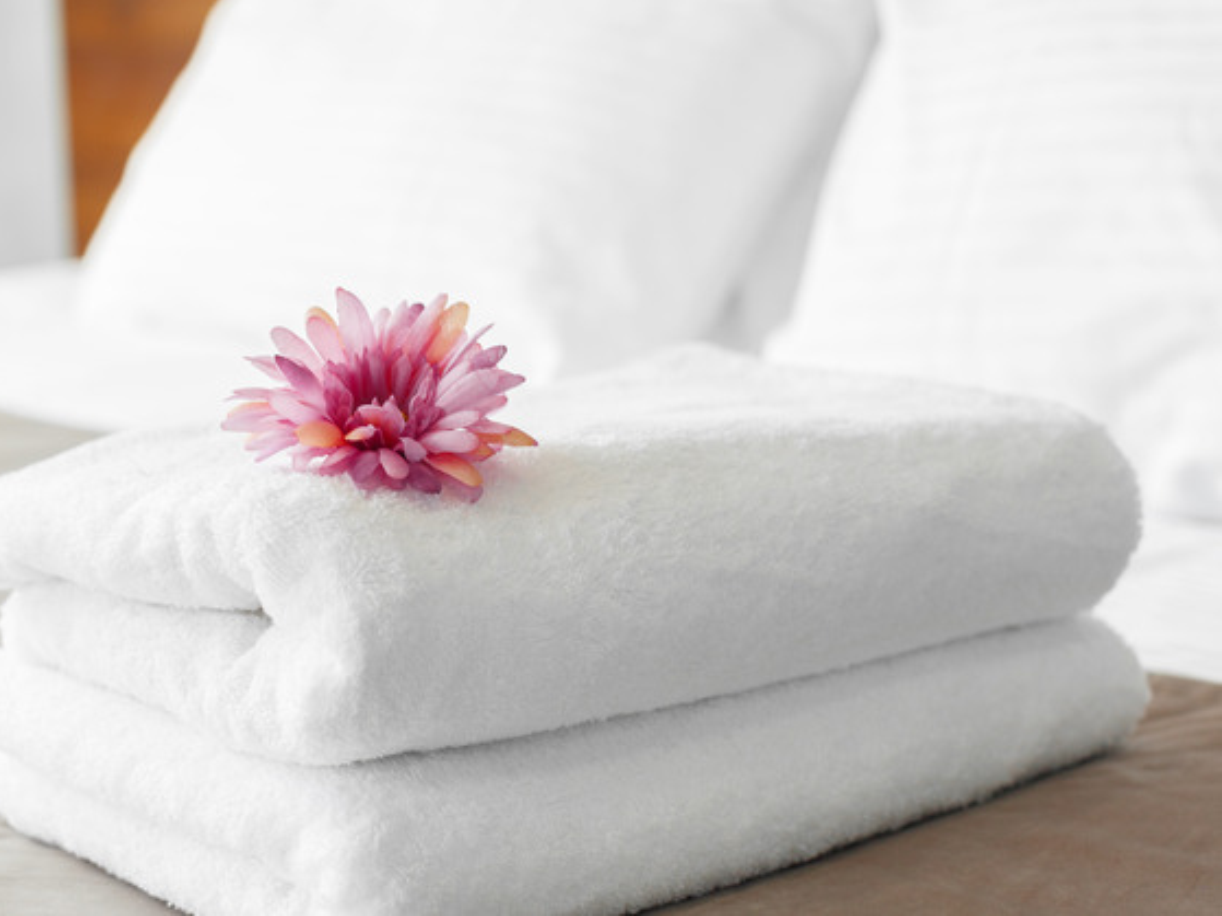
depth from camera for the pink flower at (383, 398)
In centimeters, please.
About 85.8 cm.

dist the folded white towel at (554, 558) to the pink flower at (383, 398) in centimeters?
About 7.2 cm.

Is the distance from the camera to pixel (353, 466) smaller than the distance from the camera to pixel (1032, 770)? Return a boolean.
True

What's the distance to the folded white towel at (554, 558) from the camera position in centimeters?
About 83.4 cm.

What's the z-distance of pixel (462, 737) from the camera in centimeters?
About 82.4 cm.

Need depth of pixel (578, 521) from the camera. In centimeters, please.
About 84.7 cm.

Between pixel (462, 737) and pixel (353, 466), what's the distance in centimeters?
About 8.5 cm.

